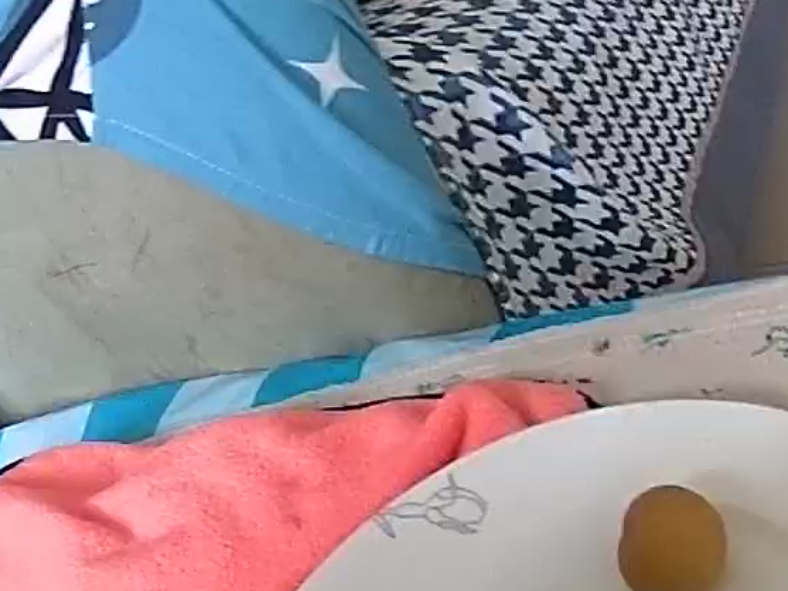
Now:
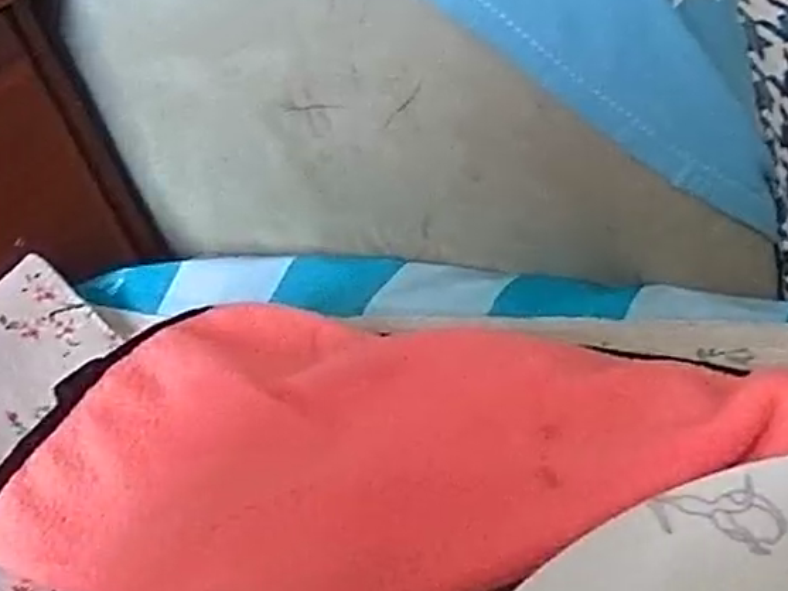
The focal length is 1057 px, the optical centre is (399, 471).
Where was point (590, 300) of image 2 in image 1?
[331, 371]
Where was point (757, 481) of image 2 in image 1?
[459, 477]
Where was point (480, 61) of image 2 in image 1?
[187, 196]
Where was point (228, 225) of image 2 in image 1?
[36, 388]
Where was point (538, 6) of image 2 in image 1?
[215, 138]
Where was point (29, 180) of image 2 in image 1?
out of view
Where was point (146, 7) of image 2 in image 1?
out of view
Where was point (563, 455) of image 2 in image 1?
[305, 501]
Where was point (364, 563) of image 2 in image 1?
out of view
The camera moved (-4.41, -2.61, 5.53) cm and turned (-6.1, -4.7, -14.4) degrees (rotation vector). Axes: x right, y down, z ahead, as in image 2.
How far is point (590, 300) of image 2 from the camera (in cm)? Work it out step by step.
In image 1: (331, 371)
Lens distortion: small
With the camera's turn undone = (331, 371) rotated by (6.1, 4.7, 14.4) degrees = (458, 254)
Shift in x = 458 − 590 = -132 px
Pixels from centre = 458 − 399 = 59 px
Depth = (focal length × move right − pixels from centre × move ahead) / shift = (1057 × (-4.41) − 59 × 5.53) / (-132) = (-4661.37 − 326.27) / (-132) = -4987.64 / (-132) = 37.8 cm
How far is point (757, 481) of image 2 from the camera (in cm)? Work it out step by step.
In image 1: (459, 477)
Lens distortion: too large to triangulate
Depth by eye ≈ 25.7 cm
